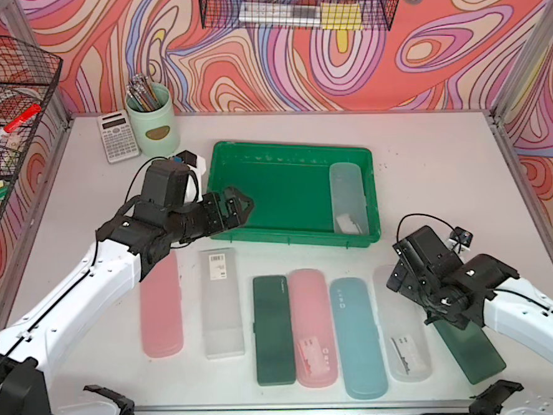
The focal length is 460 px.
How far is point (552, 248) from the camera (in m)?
1.02
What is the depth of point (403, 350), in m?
0.83
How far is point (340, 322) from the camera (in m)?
0.88
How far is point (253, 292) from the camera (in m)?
0.90
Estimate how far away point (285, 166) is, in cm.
112.6
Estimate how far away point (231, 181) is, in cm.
108.5
